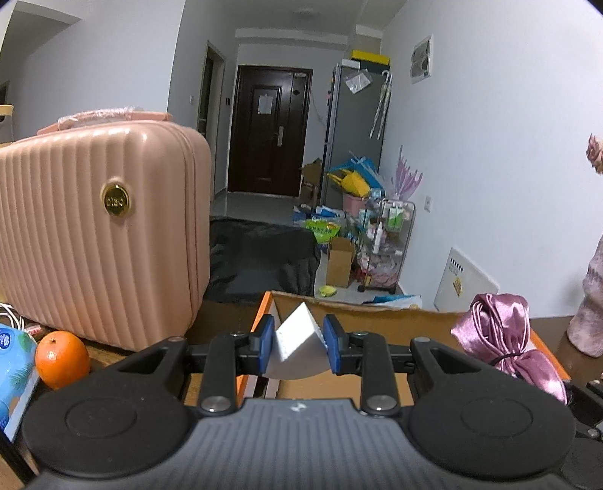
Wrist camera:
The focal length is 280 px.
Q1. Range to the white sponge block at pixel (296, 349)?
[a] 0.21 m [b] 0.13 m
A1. [b] 0.13 m

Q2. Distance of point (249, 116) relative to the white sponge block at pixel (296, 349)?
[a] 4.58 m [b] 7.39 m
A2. [a] 4.58 m

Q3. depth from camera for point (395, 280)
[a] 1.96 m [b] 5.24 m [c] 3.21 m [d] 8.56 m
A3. [a] 1.96 m

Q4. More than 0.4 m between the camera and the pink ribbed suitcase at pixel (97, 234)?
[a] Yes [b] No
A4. [b] No

